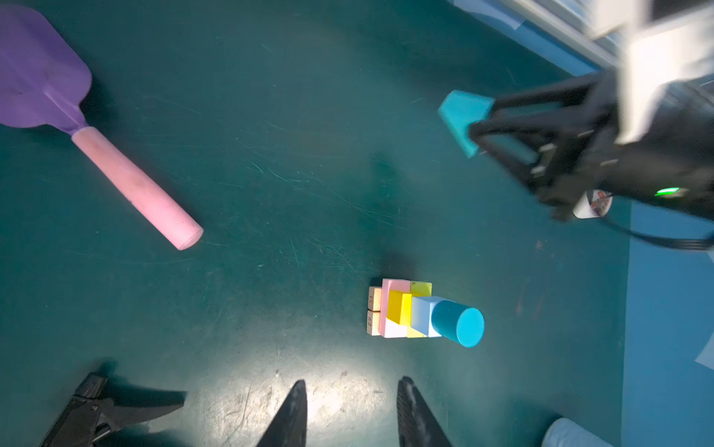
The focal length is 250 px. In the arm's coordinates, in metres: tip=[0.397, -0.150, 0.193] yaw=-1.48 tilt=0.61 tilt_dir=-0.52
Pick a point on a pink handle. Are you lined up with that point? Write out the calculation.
Pink handle: pixel (167, 216)
Where the gripper would land if lowered vertically: (283, 305)
Error right in the image ≈ -0.095 m
Error up in the image ≈ 0.079 m
Image right, in the arm's axes = (cos(yaw), sin(yaw)) = (cos(-1.48), sin(-1.48)) = (0.091, -0.996)
Image up, in the arm's axes = (-sin(yaw), cos(yaw)) = (0.996, 0.091)
Move = error right × image right + error up × image up = -0.095 × (0.091, -0.996) + 0.079 × (0.996, 0.091) = (0.070, 0.102) m
New position = tip + move = (0.397, -0.150) + (0.070, 0.102) = (0.467, -0.048) m
Distance to move = √(0.070² + 0.102²) = 0.124 m
Lined up (within 0.02 m)? 0.124 ≥ 0.02, so no
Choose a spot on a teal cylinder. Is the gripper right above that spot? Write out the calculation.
Teal cylinder: pixel (457, 320)
Where the gripper would land if lowered vertically: (283, 305)
Error right in the image ≈ 0.121 m
Error up in the image ≈ 0.000 m
Image right, in the arm's axes = (cos(yaw), sin(yaw)) = (cos(-1.48), sin(-1.48)) = (0.091, -0.996)
Image up, in the arm's axes = (-sin(yaw), cos(yaw)) = (0.996, 0.091)
Move = error right × image right + error up × image up = 0.121 × (0.091, -0.996) + 0.000 × (0.996, 0.091) = (0.011, -0.121) m
New position = tip + move = (0.397, -0.150) + (0.011, -0.121) = (0.408, -0.271) m
Distance to move = √(0.011² + (-0.121)²) = 0.121 m
Lined up (within 0.02 m)? 0.121 ≥ 0.02, so no
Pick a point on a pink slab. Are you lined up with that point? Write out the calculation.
Pink slab: pixel (390, 284)
Where the gripper would land if lowered vertically: (283, 305)
Error right in the image ≈ 0.112 m
Error up in the image ≈ 0.018 m
Image right, in the arm's axes = (cos(yaw), sin(yaw)) = (cos(-1.48), sin(-1.48)) = (0.091, -0.996)
Image up, in the arm's axes = (-sin(yaw), cos(yaw)) = (0.996, 0.091)
Move = error right × image right + error up × image up = 0.112 × (0.091, -0.996) + 0.018 × (0.996, 0.091) = (0.028, -0.110) m
New position = tip + move = (0.397, -0.150) + (0.028, -0.110) = (0.425, -0.260) m
Distance to move = √(0.028² + (-0.110)²) = 0.114 m
Lined up (within 0.02 m)? 0.114 ≥ 0.02, so no
